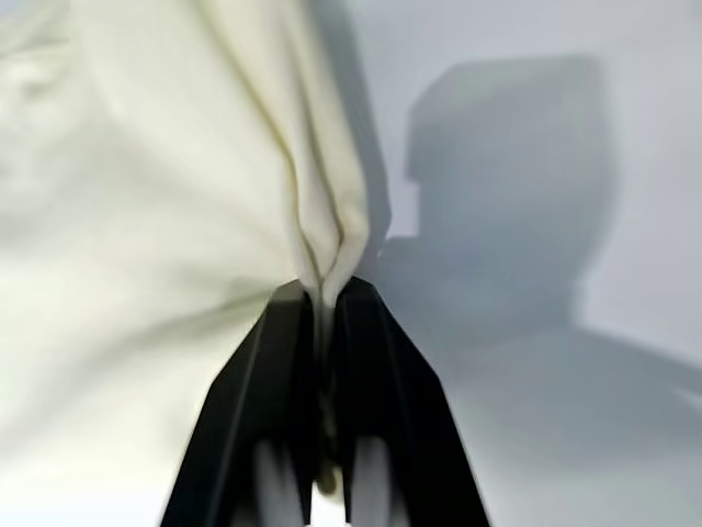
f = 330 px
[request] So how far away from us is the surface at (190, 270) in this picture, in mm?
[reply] about 102 millimeters
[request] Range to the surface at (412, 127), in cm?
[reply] about 8.9 centimeters
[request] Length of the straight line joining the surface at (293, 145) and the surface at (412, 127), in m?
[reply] about 0.033 meters
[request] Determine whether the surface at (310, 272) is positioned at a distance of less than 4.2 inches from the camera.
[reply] yes
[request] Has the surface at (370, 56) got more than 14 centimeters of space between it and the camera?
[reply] no
